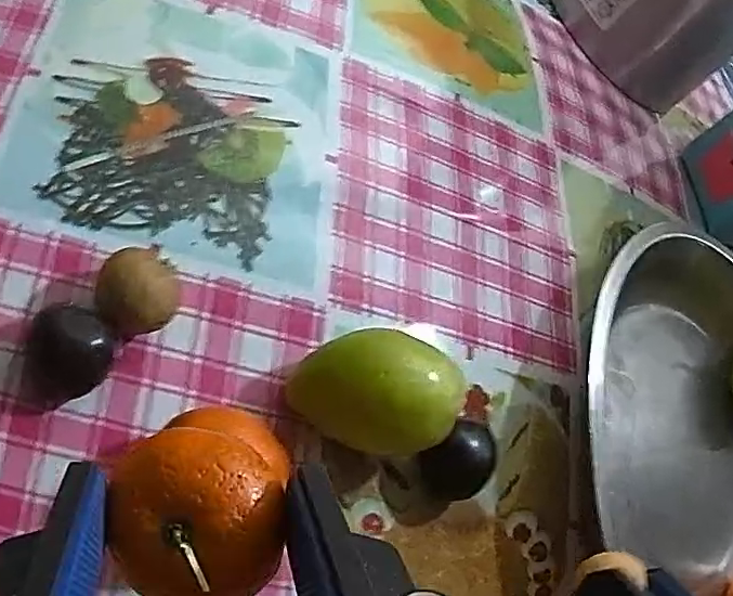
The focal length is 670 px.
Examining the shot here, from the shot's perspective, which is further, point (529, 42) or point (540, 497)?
point (529, 42)

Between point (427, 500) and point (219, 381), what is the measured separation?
82 millimetres

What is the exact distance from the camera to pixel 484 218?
0.283 meters

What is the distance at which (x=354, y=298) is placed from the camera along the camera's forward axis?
234 millimetres

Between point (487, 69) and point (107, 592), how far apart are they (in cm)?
29.3

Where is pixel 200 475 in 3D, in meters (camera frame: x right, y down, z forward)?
(-0.027, 0.030, 0.108)

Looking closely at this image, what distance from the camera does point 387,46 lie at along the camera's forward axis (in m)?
0.298

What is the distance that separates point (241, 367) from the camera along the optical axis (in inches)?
8.04

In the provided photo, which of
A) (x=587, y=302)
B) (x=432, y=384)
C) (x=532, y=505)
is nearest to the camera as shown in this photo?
(x=432, y=384)

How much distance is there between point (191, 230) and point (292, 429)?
0.073 metres

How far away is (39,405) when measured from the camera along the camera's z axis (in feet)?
0.552

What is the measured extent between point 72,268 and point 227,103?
0.302ft

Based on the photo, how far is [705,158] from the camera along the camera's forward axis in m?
0.390

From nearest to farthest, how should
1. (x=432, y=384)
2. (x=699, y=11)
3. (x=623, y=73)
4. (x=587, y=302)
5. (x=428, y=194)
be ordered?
(x=432, y=384) → (x=428, y=194) → (x=587, y=302) → (x=699, y=11) → (x=623, y=73)

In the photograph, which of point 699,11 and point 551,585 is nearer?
point 551,585

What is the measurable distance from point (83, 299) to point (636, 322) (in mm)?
252

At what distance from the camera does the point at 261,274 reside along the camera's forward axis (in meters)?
0.220

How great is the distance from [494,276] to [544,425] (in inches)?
2.48

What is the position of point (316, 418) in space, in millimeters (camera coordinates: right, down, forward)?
(-14, 35, 193)

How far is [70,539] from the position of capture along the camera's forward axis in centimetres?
8.2

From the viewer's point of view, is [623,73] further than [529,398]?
Yes

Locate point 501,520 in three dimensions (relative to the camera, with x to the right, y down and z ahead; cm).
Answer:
(5.3, 8.0, 23.2)

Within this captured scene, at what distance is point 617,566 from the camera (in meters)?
0.154
